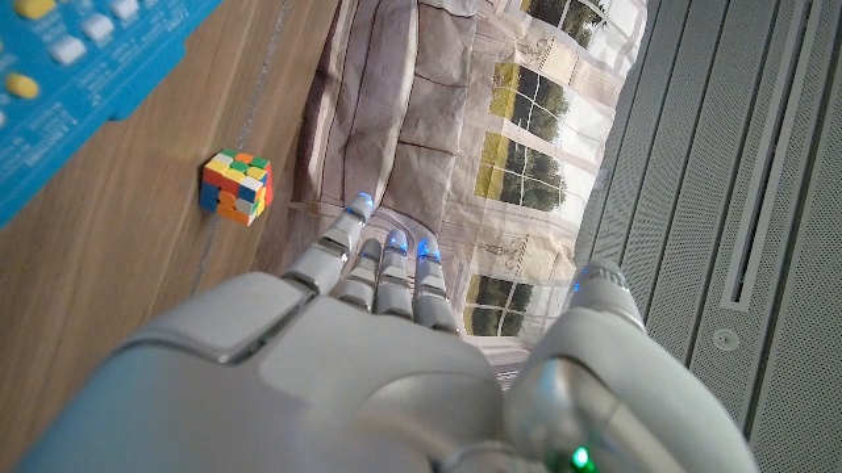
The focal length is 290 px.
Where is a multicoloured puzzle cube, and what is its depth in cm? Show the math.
Pixel: (234, 192)
Edge pixels: (226, 217), (247, 154)
Apparent size = sqrt((247 - 226)^2 + (217 - 154)^2) = 66 px
Physical size ≈ 7.5 cm
Distance from the camera = focal length * physical size / apparent size = 290 * 7.5 / 66 = 33.0 cm
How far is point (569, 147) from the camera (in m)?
0.849
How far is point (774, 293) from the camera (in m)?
0.990
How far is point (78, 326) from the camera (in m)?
0.224
